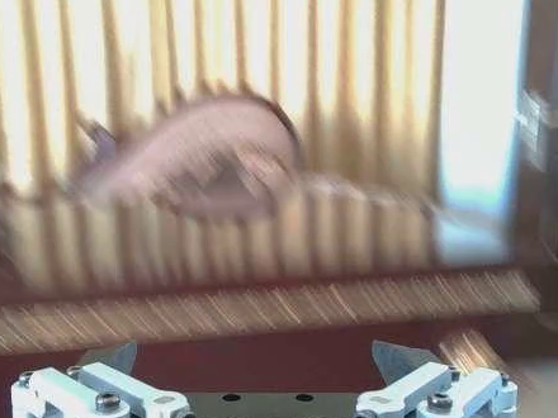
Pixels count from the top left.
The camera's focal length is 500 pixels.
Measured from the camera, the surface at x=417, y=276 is 0.51 m away.
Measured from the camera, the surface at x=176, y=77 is 2.28 m away.
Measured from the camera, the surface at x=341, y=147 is 2.46 m away.
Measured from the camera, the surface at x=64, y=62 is 2.17 m away.
